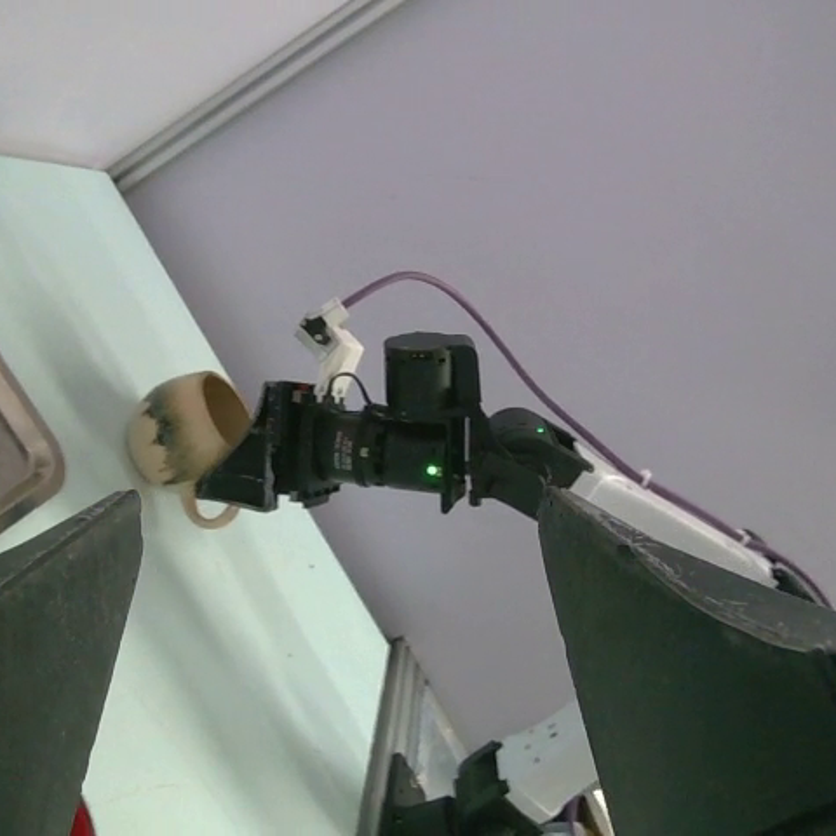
Input: Is the tan mug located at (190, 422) in the direction the gripper goes when it moves left in the camera image?
[A] yes
[B] no
Output: [A]
Input: Which direction, left or right, do you sweep the tan mug to get it closer to the gripper, as the camera sees it?
[A] left
[B] right
Output: [B]
